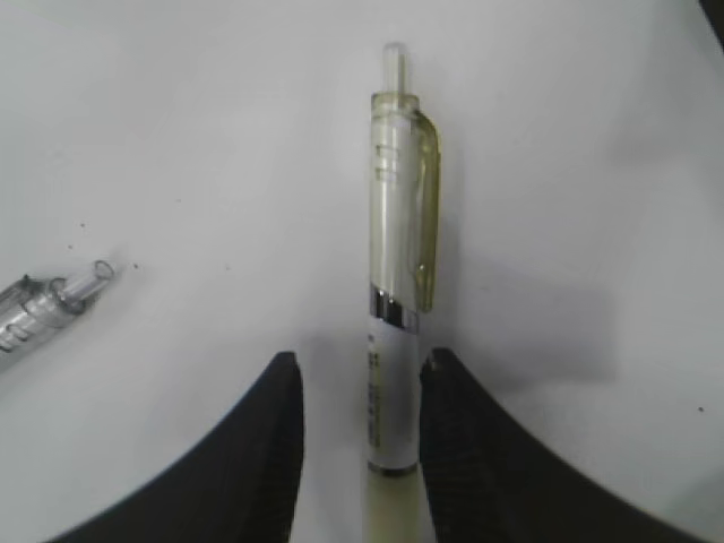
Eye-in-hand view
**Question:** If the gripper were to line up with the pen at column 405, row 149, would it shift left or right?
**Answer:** Right

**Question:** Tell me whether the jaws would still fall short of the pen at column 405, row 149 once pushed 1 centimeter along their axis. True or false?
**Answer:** True

